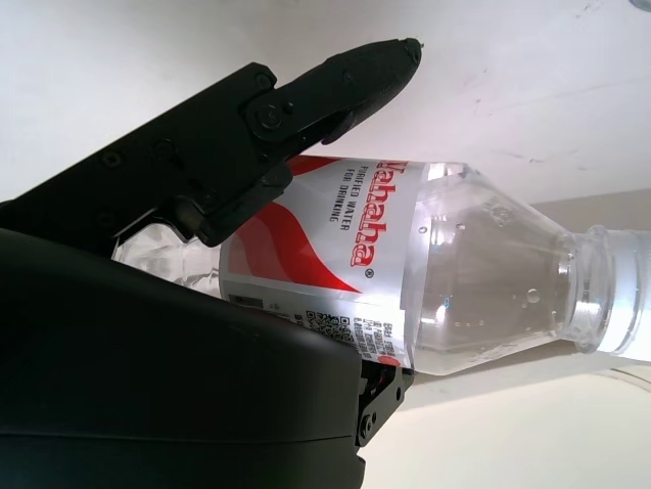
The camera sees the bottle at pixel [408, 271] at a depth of 9.0 cm.
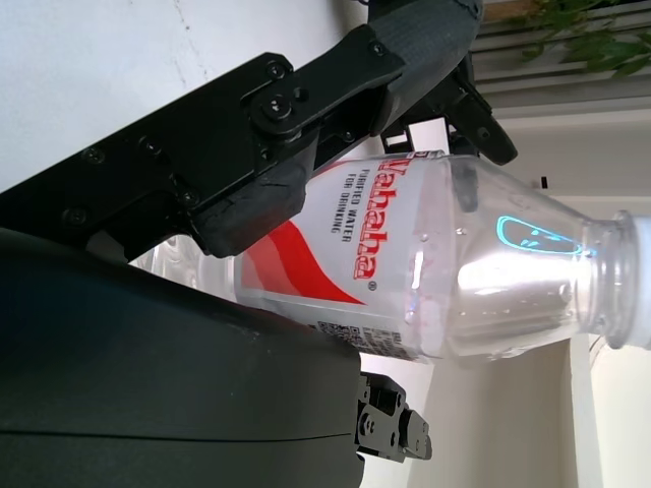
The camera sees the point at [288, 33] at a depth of 22.0 cm.
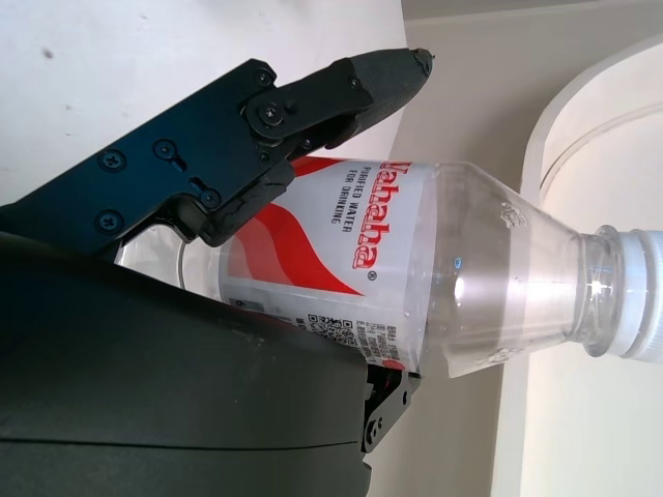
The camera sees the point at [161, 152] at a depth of 7.2 cm.
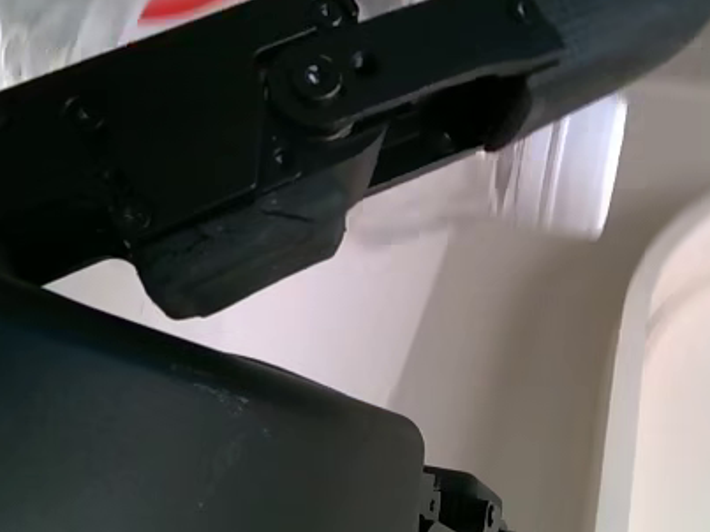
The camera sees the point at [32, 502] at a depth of 5.5 cm.
